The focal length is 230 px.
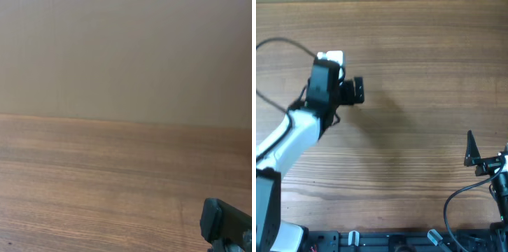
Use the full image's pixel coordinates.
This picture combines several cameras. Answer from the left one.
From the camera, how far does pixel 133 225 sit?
0.319 metres

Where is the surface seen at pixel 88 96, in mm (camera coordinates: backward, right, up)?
(-618, -104, 80)

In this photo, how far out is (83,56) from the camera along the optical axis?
1.883ft

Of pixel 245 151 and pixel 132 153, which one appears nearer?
pixel 132 153

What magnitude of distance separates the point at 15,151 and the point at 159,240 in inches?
13.37

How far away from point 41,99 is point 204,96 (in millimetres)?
441

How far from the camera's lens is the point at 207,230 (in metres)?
0.100

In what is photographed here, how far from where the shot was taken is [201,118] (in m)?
0.636

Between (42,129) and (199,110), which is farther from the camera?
(199,110)

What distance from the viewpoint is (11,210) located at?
320 millimetres

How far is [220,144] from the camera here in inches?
21.63

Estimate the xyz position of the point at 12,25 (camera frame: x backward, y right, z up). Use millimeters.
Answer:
(-545, -290, 257)

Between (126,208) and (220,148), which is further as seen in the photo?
(220,148)

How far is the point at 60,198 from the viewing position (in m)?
0.351

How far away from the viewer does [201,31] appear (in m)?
0.547

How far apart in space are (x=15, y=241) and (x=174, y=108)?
0.482m

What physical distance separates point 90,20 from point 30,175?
15.09 inches
